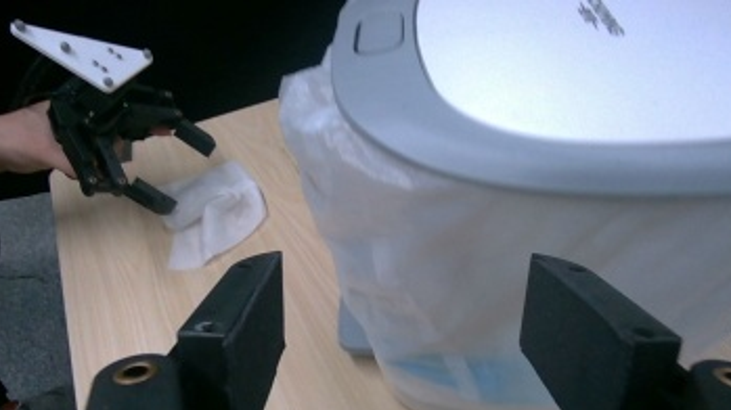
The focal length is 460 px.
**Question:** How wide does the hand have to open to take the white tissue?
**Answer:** About 9.7 cm

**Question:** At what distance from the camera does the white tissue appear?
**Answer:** About 47.3 cm

